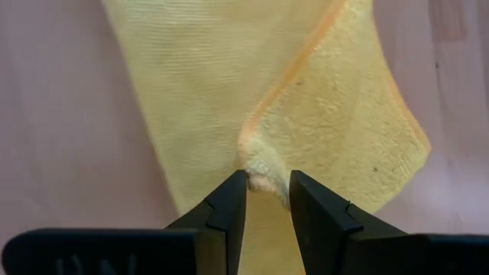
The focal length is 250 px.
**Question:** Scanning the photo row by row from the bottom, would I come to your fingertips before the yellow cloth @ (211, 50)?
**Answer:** Yes

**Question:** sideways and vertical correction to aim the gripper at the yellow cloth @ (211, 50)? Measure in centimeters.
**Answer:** 2.7 cm to the left, then 5.6 cm up

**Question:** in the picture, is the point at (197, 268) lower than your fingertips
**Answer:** Yes

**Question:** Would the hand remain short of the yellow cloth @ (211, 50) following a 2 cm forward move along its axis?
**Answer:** Yes

